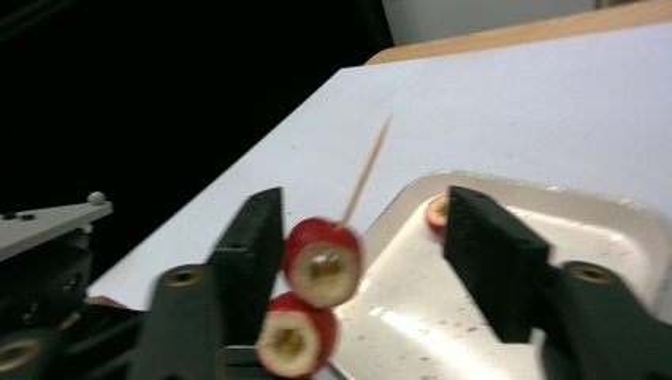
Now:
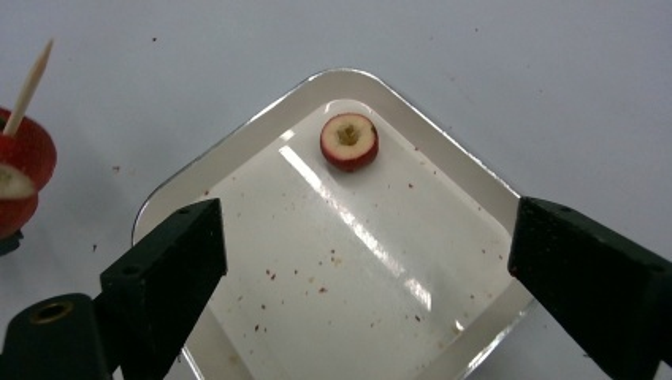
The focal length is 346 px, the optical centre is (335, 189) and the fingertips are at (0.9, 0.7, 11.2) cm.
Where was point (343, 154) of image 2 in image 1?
[443, 221]
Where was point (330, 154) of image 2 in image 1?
[435, 224]
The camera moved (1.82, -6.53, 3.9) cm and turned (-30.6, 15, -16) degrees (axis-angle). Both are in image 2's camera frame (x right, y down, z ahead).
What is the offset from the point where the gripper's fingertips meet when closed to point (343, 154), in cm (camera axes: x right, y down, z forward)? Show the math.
Same point in image 1: (443, 221)
Lens distortion: small
With the camera's turn undone = (443, 221) rotated by (30.6, -15, 16) degrees = (367, 48)
Disparity in y = 48 - 154 = -106 px
Pixels from centre = 48 - 189 = -141 px
Depth = (focal length · move down - pixels from centre · move ahead) / disparity = (346 · (-6.53) - (-141) · 3.9) / (-106) = (-2259.38 - (-549.9)) / (-106) = -1709.48 / (-106) = 16.1 cm
Right of the camera = (x - centre x) · depth / focal length = (343 - 335) · 16.1 / 346 = 0.4 cm
Down from the camera = (y - centre y) · depth / focal length = (154 - 189) · 16.1 / 346 = -1.6 cm
From the fingertips = (right, down, depth) - fingertips = (0.4, -1.6, 16.1) - (0.9, 0.7, 11.2) = (-0.5, -2.3, 4.9) cm
If I closed now, would that point be between the fingertips? no
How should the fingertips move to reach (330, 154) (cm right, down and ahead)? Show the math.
Same point in image 1: (435, 224)
Lens distortion: small
With the camera's turn undone = (435, 224) rotated by (30.6, -15, 16) degrees = (358, 48)
Disparity in y = 48 - 154 = -106 px
Pixels from centre = 48 - 189 = -141 px
Depth = (focal length · move down - pixels from centre · move ahead) / disparity = (346 · (-6.53) - (-141) · 3.9) / (-106) = (-2259.38 - (-549.9)) / (-106) = -1709.48 / (-106) = 16.1 cm
Right of the camera = (x - centre x) · depth / focal length = (330 - 335) · 16.1 / 346 = -0.2 cm
Down from the camera = (y - centre y) · depth / focal length = (154 - 189) · 16.1 / 346 = -1.6 cm
From the fingertips = (right, down, depth) - fingertips = (-0.2, -1.6, 16.1) - (0.9, 0.7, 11.2) = (-1.1, -2.3, 4.9) cm
If I closed now, would that point be between the fingertips? no
